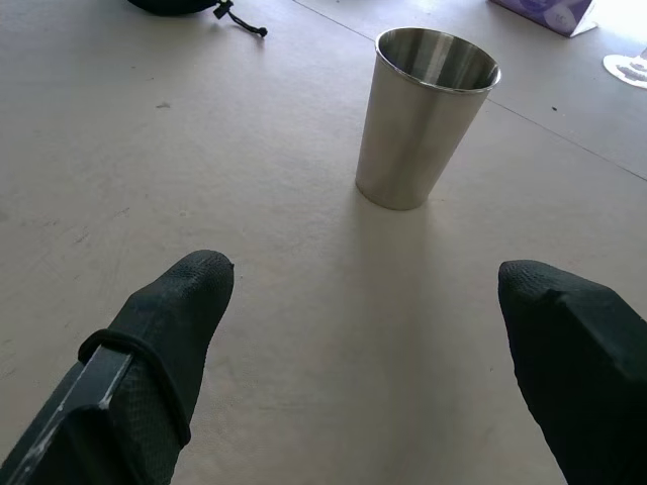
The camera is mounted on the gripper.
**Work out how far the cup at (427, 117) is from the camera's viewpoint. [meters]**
about 0.184 m

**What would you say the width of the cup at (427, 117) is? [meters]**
about 0.051 m

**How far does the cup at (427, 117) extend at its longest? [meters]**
about 0.091 m

